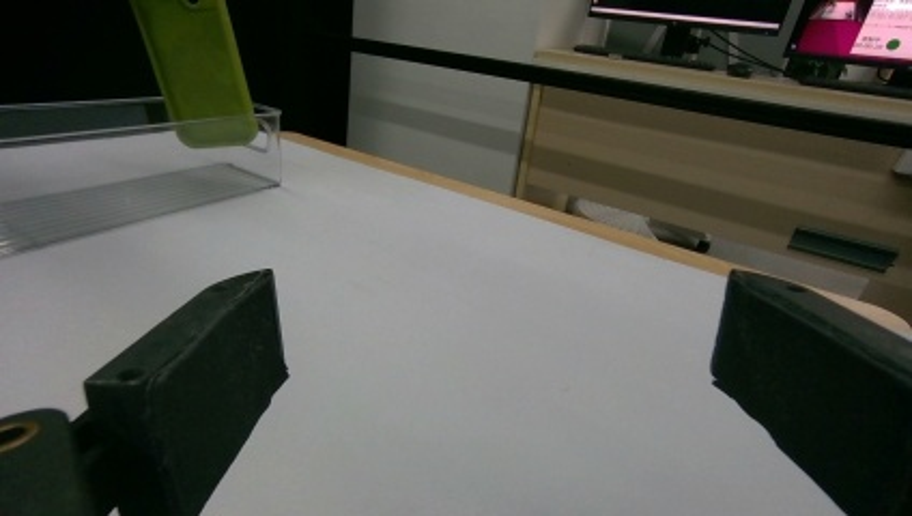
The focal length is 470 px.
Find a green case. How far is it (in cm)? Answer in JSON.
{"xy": [186, 26], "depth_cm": 39.3}
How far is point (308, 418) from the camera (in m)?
0.212
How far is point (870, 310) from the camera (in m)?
0.409
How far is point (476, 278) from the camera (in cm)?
34.7
